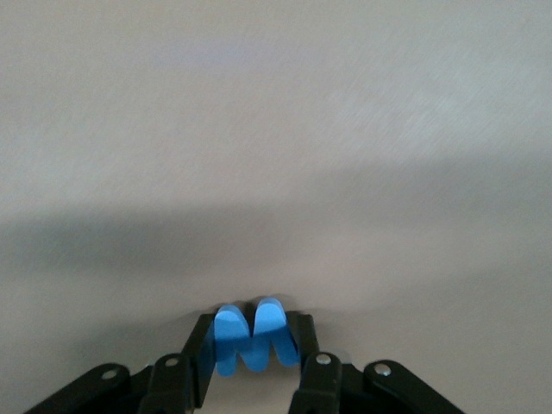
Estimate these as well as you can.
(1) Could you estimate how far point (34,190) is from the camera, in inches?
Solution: 6.2 in
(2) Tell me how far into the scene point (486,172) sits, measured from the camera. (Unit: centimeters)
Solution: 15.5 cm
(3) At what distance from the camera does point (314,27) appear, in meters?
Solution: 0.149 m
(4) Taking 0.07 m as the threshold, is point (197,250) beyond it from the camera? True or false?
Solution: true
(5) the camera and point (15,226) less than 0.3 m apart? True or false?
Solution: true
